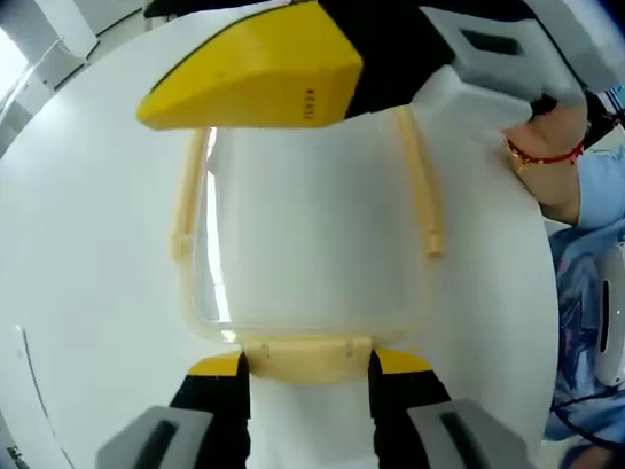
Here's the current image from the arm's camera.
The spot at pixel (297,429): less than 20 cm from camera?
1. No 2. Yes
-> 2. Yes
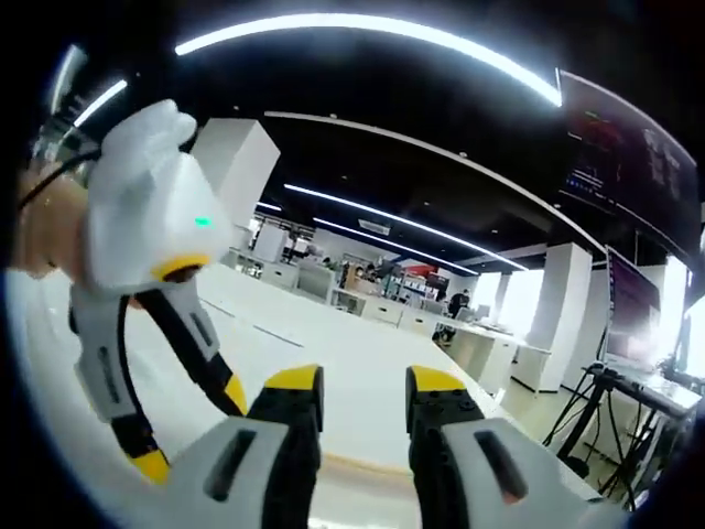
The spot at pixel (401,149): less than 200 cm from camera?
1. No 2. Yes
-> 1. No
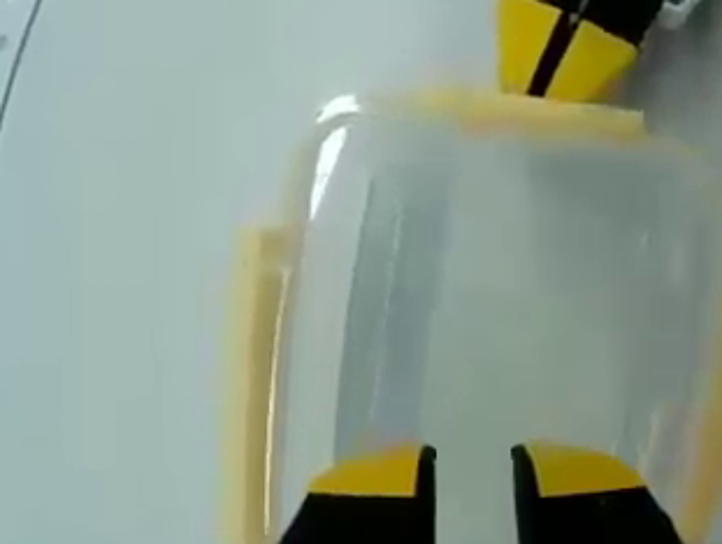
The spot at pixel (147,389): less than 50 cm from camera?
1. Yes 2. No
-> 1. Yes
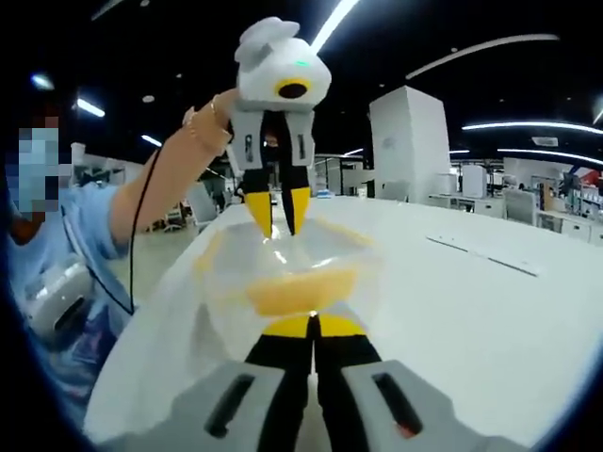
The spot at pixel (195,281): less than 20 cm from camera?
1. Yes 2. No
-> 2. No
